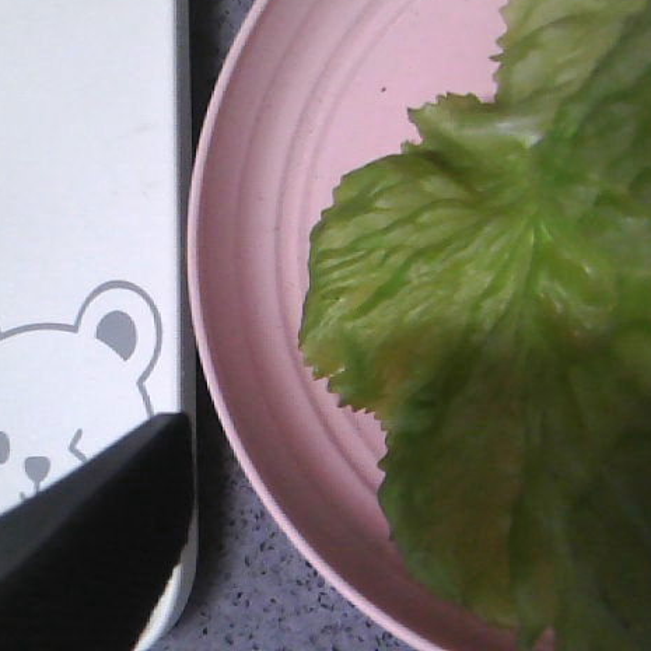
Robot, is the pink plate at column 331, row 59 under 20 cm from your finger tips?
Yes.
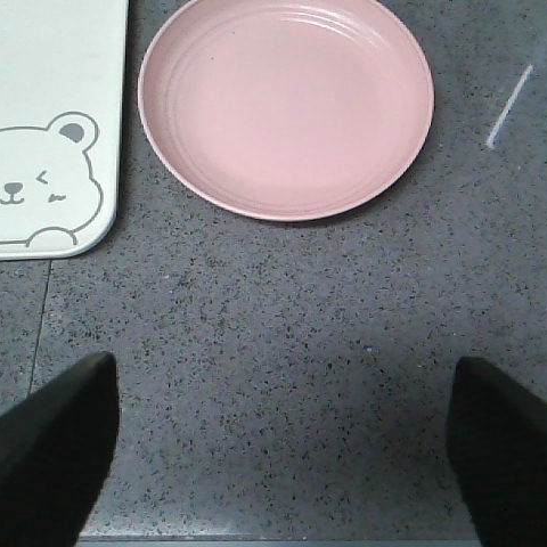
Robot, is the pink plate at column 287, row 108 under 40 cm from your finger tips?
Yes.
